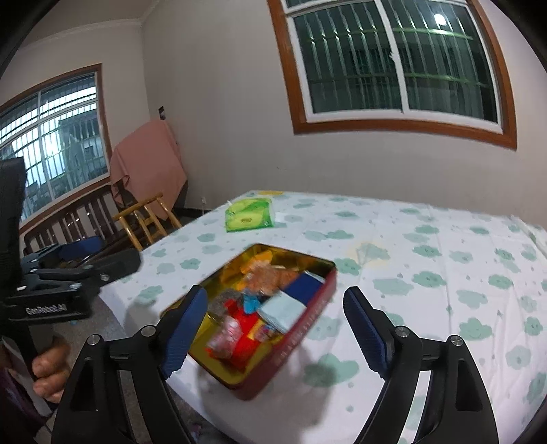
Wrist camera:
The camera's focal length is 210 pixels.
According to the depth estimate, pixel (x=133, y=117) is 2.09m from the camera.
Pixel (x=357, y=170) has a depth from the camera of 1.24m.
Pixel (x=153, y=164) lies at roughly 1.95m from the camera.
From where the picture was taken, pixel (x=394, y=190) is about 1.14m away.
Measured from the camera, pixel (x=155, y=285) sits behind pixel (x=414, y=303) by 0.13m.
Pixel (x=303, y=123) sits 1.29m from the camera.
